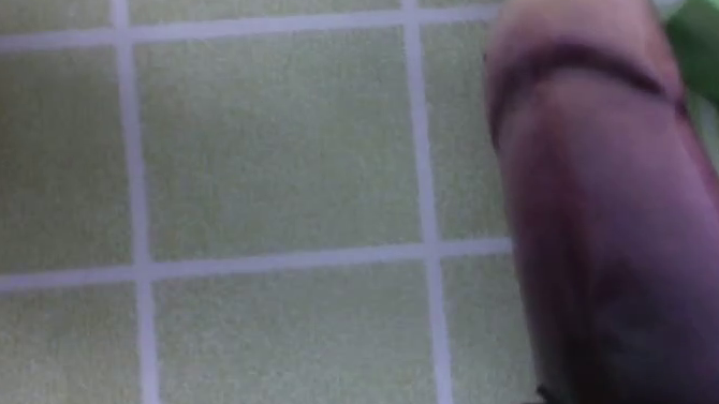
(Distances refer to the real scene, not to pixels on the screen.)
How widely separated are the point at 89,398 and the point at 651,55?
9.9 cm

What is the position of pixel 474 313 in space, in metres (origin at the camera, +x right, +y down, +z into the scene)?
(0.018, 0.018, 0.151)

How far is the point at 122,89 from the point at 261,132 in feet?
0.079

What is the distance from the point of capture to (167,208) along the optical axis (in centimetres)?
15.9

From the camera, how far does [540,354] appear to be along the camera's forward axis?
118mm

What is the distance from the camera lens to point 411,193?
6.12 inches

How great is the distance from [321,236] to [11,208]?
0.163 ft

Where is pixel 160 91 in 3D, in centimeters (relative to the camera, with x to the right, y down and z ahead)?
(-3.3, -1.8, 16.2)

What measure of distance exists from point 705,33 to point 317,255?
67mm

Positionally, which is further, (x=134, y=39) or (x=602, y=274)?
(x=134, y=39)

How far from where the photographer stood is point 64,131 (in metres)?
0.160

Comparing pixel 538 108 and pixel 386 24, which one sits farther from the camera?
pixel 386 24

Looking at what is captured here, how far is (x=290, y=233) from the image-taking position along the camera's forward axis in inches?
6.16

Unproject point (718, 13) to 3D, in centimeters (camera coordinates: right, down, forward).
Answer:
(4.7, -2.5, 12.7)

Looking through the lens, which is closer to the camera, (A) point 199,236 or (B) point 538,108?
(B) point 538,108

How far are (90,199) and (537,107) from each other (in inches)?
2.99

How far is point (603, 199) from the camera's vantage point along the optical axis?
0.113 meters

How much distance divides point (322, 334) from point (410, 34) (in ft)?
0.167

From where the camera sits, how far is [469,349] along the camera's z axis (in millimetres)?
151

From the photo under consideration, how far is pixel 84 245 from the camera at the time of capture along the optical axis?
6.22 inches

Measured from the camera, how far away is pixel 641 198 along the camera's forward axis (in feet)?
0.368
